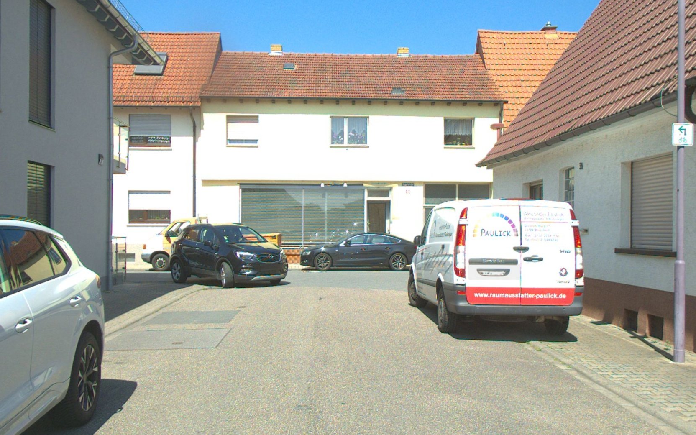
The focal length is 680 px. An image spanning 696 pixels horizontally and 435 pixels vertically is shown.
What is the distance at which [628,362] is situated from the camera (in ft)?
25.7

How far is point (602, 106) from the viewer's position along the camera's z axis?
11.3m

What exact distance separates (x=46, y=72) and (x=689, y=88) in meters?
10.7

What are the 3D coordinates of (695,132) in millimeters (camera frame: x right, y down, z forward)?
(4436, -1029, 8675)

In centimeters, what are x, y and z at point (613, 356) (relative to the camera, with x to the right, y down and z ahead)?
(325, 162, 830)

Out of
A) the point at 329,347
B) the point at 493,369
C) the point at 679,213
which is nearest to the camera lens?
the point at 493,369

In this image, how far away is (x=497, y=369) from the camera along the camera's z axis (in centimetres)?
739

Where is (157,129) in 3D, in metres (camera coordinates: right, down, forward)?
(-7.86, -3.47, 27.84)

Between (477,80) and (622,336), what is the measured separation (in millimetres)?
21630

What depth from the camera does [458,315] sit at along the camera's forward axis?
9547 mm

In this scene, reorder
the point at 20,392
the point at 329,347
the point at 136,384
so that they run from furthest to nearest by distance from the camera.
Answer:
the point at 329,347 > the point at 136,384 > the point at 20,392

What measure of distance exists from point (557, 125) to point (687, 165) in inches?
188

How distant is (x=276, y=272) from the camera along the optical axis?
17.9 meters

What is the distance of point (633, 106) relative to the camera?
965 cm

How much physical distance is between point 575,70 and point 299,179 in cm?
1402

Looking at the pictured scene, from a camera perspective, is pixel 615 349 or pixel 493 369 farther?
pixel 615 349

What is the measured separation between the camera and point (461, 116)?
92.4 ft

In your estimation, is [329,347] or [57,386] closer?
[57,386]

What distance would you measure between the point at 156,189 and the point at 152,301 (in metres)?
14.6

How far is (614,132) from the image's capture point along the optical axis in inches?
437

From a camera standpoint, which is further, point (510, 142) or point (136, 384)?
point (510, 142)

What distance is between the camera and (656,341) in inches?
364

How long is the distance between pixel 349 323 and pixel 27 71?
6792mm
